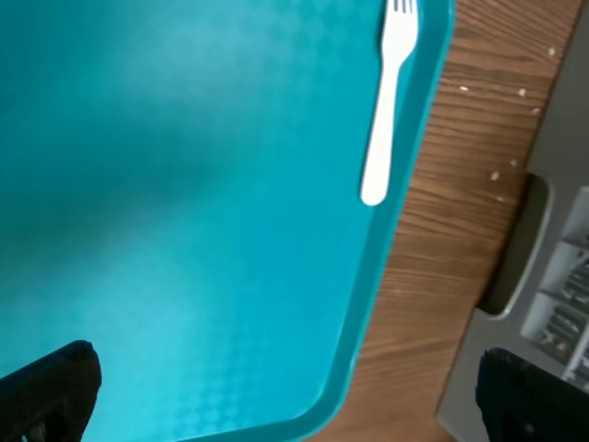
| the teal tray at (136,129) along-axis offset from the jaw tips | 16.7 centimetres |
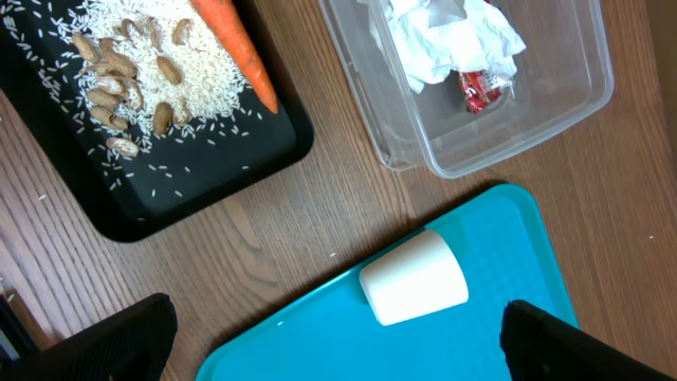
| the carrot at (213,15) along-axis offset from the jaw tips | 23.4 centimetres |
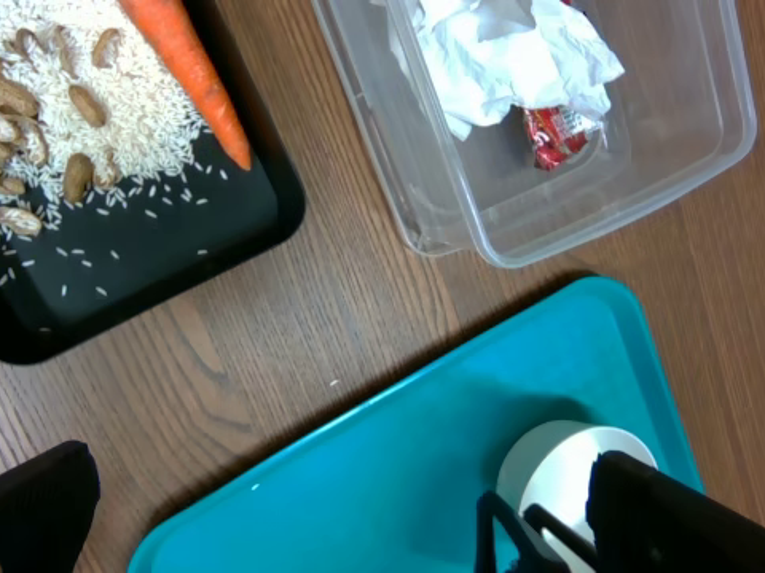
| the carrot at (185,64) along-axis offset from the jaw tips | 23.5 centimetres |
